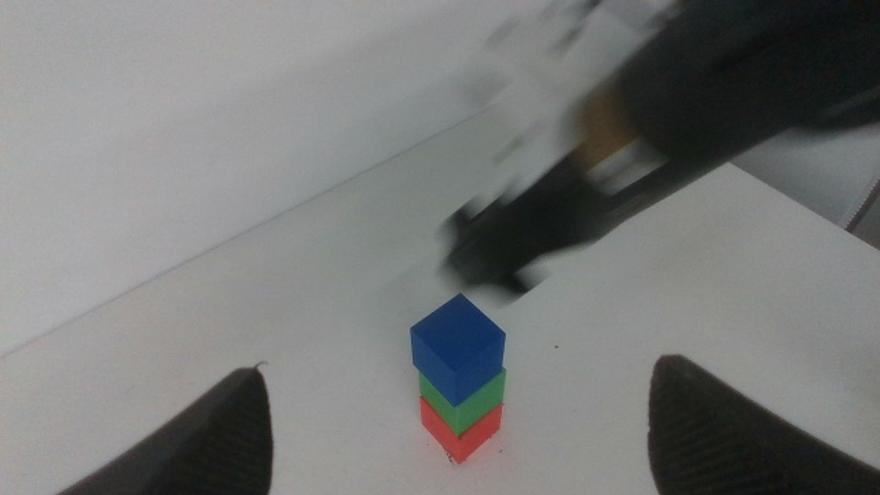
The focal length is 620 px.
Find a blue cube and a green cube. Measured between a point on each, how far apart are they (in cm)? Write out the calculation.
Blue cube: at (457, 336), depth ≈ 44.5 cm
Green cube: at (459, 417), depth ≈ 47.9 cm
Offset in the image plane ≈ 6.7 cm
Depth offset = 47.9 - 44.5 = 3.4 cm
Straight-line distance = sqrt(offset in the image plane^2 + depth offset^2) = sqrt(6.7^2 + 3.4^2) = 7.5 cm
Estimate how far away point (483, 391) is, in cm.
48.0
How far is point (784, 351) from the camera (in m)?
0.610
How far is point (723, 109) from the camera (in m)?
0.223
